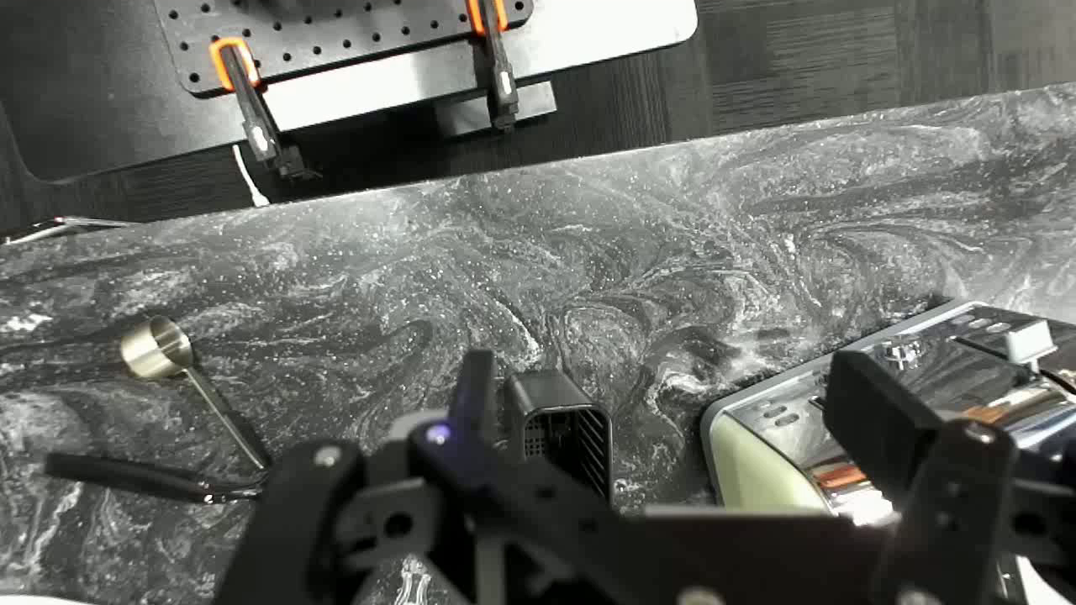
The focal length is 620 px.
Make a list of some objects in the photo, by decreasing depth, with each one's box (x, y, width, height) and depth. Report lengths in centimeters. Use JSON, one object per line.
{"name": "black orange clamp", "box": [209, 37, 107, 142], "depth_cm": 50.6}
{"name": "black handled utensil", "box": [45, 452, 219, 52], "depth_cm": 47.1}
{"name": "metal coffee scoop", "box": [120, 316, 151, 154], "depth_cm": 42.4}

